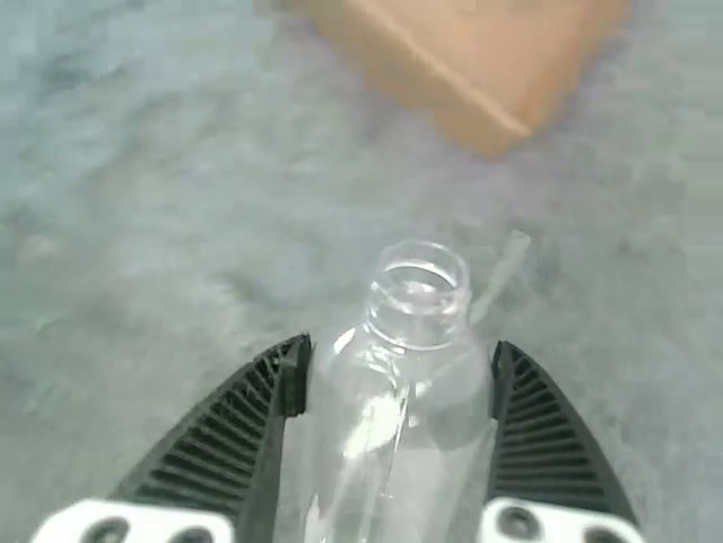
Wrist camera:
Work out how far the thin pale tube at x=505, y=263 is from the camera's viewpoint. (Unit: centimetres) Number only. 27.8
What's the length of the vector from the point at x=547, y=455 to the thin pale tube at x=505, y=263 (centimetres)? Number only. 19.4
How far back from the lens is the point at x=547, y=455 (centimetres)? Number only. 9.3
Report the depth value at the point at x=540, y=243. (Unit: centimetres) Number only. 28.0
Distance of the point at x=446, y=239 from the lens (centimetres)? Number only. 27.3
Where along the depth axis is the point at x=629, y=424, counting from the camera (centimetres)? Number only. 28.6
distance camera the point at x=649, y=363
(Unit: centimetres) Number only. 28.8
